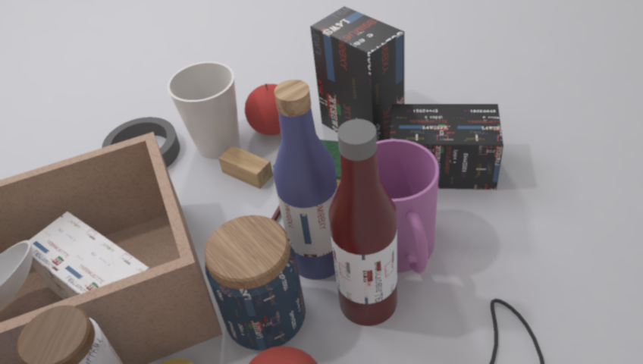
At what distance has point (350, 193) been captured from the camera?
0.502 meters

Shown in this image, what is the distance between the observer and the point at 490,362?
57.1cm

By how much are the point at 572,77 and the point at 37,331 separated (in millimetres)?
746

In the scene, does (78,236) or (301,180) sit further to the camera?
(78,236)

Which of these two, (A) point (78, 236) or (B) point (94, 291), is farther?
(A) point (78, 236)

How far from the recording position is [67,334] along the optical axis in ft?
1.568

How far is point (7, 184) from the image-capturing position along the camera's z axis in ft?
2.088

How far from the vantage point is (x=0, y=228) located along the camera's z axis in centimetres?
66.8

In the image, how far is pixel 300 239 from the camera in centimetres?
61.5

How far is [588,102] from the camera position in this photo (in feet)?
2.710

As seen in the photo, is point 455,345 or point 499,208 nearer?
point 455,345

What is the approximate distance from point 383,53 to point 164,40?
1.607ft

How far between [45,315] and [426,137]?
430 mm

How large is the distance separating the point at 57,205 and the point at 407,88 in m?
0.494

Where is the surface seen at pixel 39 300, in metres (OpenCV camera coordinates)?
(-0.310, 0.130, 0.671)

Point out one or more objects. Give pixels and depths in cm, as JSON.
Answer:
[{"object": "box", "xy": [358, 69], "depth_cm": 71.6}, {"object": "bottle", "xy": [363, 230], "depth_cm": 51.4}, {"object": "cup", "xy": [210, 113], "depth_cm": 75.0}, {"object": "jar", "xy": [255, 281], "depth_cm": 52.7}]

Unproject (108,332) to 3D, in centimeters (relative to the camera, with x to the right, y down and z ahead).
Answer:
(-19.3, 13.7, 55.5)

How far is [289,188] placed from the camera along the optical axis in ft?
1.856
